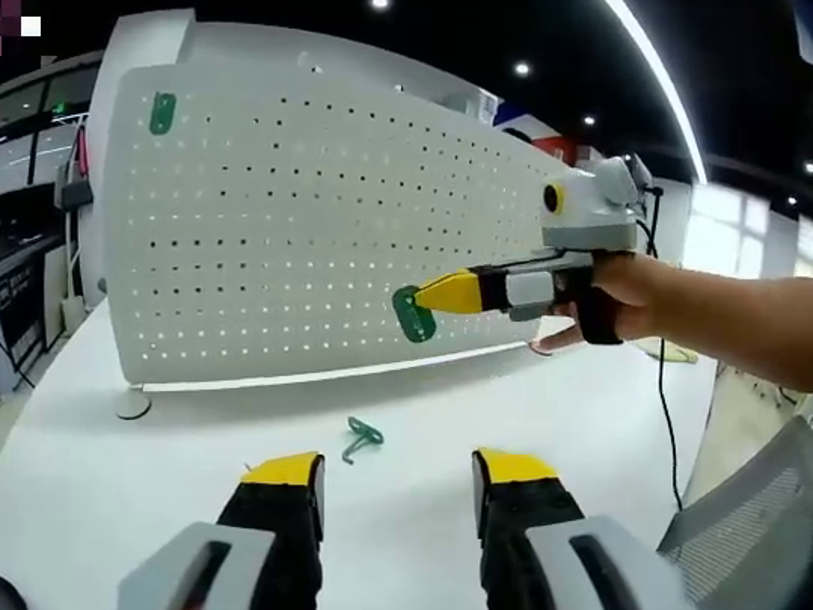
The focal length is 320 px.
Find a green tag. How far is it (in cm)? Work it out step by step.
Pixel: (417, 320)
Edges: (403, 287), (424, 340)
Apparent size = √((424 − 403)² + (340 − 287)²) = 57 px
True size ≈ 4.3 cm
Distance = focal length × true size ÷ apparent size = 320 × 4.3 ÷ 57 = 24.1 cm
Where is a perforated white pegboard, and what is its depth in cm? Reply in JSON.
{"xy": [296, 195], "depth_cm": 31.8}
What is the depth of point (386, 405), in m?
0.375
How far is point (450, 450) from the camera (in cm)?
30.8
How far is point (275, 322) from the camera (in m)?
0.354
